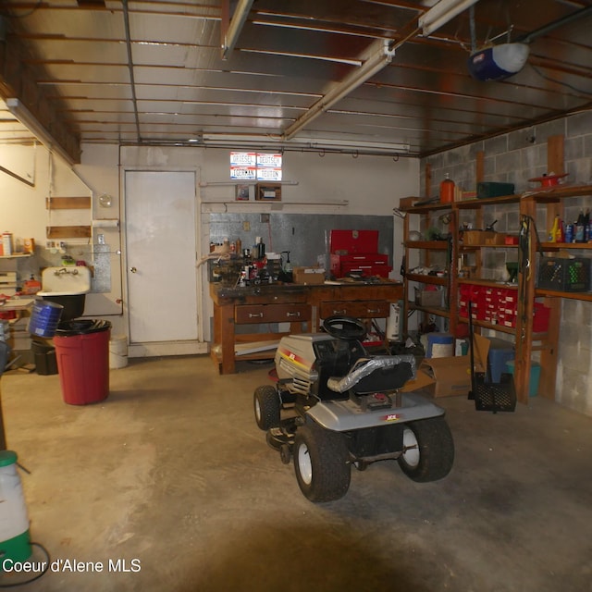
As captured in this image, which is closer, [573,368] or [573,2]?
[573,2]

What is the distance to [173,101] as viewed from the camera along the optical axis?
13.1 feet

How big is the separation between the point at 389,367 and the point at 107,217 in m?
4.35

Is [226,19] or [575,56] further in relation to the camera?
[575,56]

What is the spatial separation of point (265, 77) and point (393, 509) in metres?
3.02

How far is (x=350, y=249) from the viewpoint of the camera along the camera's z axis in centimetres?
614

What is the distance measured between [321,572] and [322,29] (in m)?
2.81

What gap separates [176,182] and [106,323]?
230 centimetres

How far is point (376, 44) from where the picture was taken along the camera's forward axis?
2875mm

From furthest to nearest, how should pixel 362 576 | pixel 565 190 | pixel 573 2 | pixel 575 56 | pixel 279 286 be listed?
pixel 279 286, pixel 565 190, pixel 575 56, pixel 573 2, pixel 362 576

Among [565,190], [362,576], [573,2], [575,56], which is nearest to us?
[362,576]

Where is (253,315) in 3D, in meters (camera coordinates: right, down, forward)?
(-0.45, 0.21, 4.92)

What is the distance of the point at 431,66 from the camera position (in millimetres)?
3211

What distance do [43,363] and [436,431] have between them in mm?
4215

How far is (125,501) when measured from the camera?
2.58 metres

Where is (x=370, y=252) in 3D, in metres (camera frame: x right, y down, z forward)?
(1.00, -0.58, 6.21)

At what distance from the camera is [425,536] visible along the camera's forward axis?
227 cm

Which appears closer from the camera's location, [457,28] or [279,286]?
[457,28]

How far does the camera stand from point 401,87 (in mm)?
3641

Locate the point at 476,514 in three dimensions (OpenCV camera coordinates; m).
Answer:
(0.96, 1.16, 2.45)

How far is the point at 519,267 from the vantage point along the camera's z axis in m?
4.11

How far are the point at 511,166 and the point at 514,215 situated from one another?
1.69 ft

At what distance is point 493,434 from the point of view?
347cm
